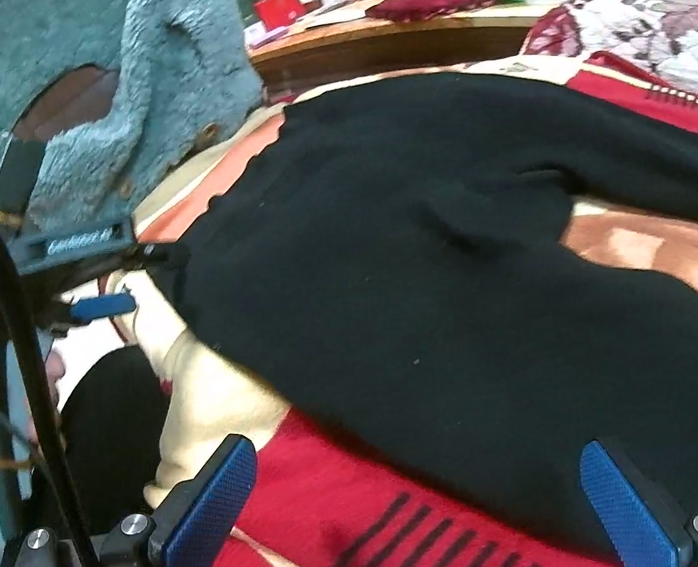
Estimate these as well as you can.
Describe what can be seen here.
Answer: A black garment is spread out on a multicoloured blanket, with blue gripper pads at the bottom, another gripper-like tool at the left, and a fluffy blue-green cloth and a wooden edge behind.
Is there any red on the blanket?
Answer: Yes, the blanket has red areas.
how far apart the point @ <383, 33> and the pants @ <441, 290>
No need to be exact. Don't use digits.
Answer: eighty centimetres
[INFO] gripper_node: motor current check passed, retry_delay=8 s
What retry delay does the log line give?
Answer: 8 seconds
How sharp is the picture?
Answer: It is somewhat soft and grainy, with little fine detail showing in the dark cloth.
